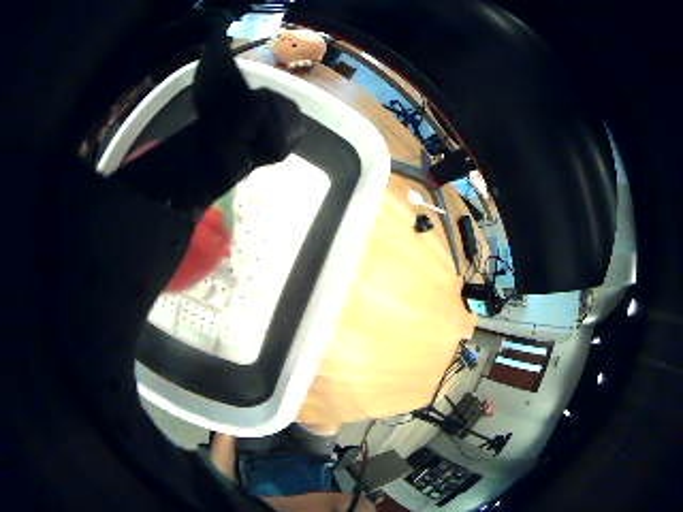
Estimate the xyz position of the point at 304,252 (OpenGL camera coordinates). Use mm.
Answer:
(-60, -9, -223)

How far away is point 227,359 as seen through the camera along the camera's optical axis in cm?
16.6

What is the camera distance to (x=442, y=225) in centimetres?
41.3

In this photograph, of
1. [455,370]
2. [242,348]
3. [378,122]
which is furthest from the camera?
[455,370]

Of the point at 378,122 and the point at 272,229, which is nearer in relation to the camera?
the point at 272,229

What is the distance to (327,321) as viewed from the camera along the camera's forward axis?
16.6cm

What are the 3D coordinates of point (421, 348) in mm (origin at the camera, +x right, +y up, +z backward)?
(198, -272, -357)

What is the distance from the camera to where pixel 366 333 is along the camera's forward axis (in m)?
0.281

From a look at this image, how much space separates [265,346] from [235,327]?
50 mm

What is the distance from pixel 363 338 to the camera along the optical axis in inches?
10.96

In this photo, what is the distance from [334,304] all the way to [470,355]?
0.622 meters

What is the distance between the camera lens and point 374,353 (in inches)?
11.35

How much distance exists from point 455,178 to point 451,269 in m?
0.262

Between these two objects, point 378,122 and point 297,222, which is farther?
point 378,122

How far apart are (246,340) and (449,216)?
0.534 m

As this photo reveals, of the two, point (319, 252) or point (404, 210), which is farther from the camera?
point (404, 210)

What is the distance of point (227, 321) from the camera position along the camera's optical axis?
0.174 meters

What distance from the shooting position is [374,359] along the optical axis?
0.945ft

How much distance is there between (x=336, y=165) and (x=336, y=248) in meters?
0.135

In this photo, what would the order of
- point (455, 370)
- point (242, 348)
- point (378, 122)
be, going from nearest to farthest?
point (242, 348), point (378, 122), point (455, 370)

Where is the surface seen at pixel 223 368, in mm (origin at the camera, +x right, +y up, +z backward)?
(-164, -161, -142)

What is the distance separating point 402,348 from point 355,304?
18.7cm

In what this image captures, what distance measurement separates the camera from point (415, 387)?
0.349 metres
